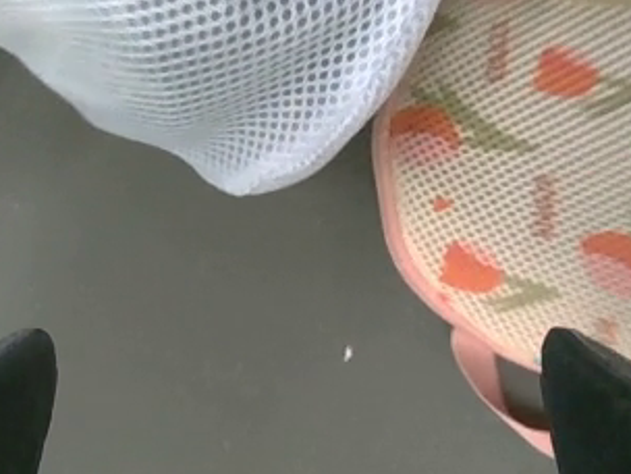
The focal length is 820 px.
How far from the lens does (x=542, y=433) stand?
33.3 centimetres

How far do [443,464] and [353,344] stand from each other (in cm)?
6.5

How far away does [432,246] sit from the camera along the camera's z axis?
302 millimetres

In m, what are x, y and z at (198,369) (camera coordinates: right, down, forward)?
(-0.053, 0.059, 0.367)

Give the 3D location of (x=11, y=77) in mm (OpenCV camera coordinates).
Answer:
(-138, -72, 369)

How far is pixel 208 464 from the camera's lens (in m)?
0.369

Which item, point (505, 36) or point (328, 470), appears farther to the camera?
point (328, 470)

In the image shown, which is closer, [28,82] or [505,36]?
[505,36]

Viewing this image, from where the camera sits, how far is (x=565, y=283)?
0.293 meters

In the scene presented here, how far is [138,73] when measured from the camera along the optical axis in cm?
24.4

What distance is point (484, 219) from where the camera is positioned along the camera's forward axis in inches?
11.64

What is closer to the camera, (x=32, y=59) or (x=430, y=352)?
(x=32, y=59)

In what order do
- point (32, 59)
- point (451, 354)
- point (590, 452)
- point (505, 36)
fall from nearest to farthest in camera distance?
1. point (590, 452)
2. point (32, 59)
3. point (505, 36)
4. point (451, 354)

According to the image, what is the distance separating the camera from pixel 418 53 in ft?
0.991

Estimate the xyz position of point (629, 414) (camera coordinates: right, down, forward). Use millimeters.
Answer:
(43, 24, 110)

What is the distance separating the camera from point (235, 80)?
245 millimetres

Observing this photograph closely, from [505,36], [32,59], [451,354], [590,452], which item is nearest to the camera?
[590,452]

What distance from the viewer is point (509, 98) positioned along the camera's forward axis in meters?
0.291

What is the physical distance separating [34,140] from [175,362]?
0.120 m

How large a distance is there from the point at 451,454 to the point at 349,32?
201mm

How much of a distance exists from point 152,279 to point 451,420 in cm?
14.6

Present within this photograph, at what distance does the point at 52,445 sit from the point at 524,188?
245 mm
